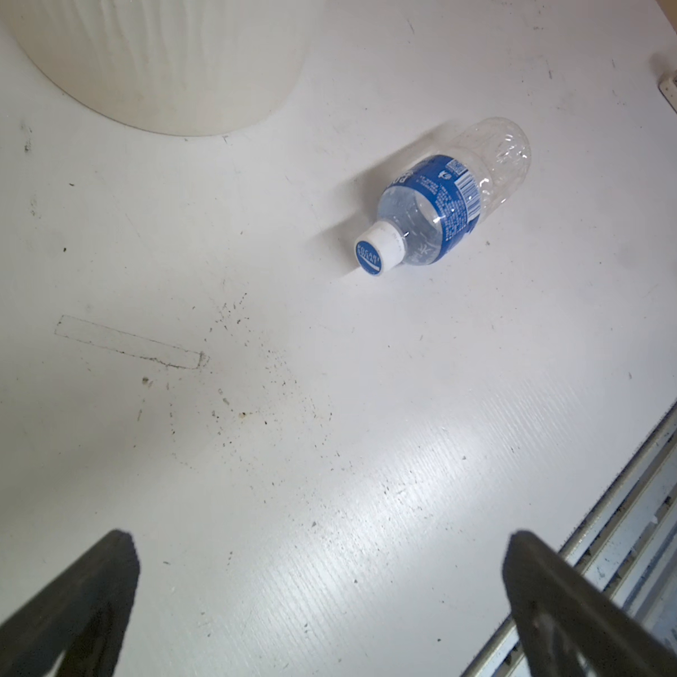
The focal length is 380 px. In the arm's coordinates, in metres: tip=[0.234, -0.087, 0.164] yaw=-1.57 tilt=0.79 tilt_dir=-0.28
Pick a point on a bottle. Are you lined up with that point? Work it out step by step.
Bottle: at (453, 189)
Spot straight below the gripper: (250, 497)
Gap right in the image ≈ 0.119 m
Gap up in the image ≈ 0.186 m
Image right, in the arm's axes = (cos(yaw), sin(yaw)) = (cos(-1.57), sin(-1.57)) = (0.001, -1.000)
Image up, in the arm's axes = (-sin(yaw), cos(yaw)) = (1.000, 0.001)
Move = gap right · image right + gap up · image up = 0.119 · (0.001, -1.000) + 0.186 · (1.000, 0.001) = (0.186, -0.119) m
New position = tip + move = (0.234, -0.087) + (0.186, -0.119) = (0.420, -0.206) m
Length of the move = √(0.186² + (-0.119)²) = 0.221 m
Lined up (within 0.02 m)? 0.221 ≥ 0.02, so no
